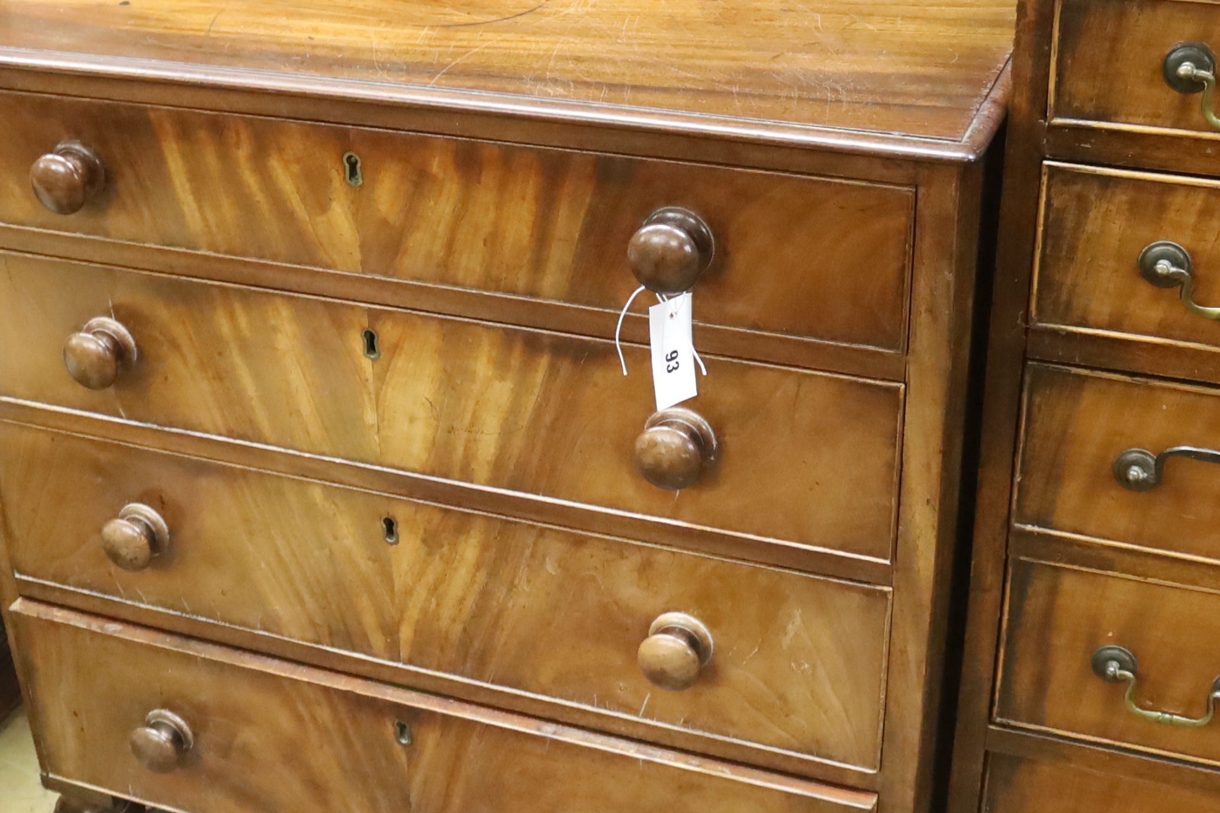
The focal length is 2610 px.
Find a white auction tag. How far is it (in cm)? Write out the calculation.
Pixel: (673, 351)
Opposite edges: (672, 297), (673, 403)
Span in the image = sqrt((673 - 672)^2 + (403 - 297)^2) = 106 px
True span: about 8.3 cm
Depth = focal length * true span / span in the image = 2610 * 8.3 / 106 = 204.4 cm
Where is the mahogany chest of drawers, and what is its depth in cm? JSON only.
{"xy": [453, 403], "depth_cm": 217.9}
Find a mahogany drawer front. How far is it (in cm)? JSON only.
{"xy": [431, 206], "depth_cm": 209.3}
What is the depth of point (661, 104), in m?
1.986
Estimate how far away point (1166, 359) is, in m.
1.992
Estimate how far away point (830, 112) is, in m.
1.948
